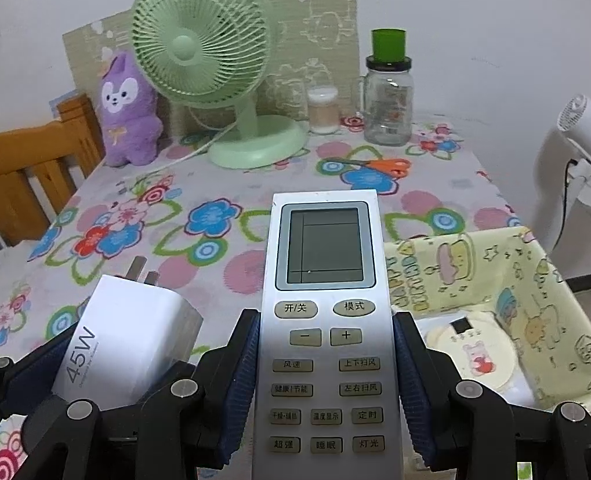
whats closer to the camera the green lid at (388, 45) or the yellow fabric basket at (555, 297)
the yellow fabric basket

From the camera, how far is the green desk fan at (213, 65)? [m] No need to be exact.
approx. 0.40 m

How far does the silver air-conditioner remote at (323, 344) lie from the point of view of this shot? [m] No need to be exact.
approx. 0.11 m

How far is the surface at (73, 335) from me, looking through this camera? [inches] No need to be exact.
approx. 5 in

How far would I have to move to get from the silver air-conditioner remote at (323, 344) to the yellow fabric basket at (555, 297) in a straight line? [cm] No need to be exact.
approx. 19 cm

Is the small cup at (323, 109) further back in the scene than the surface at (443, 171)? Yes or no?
yes

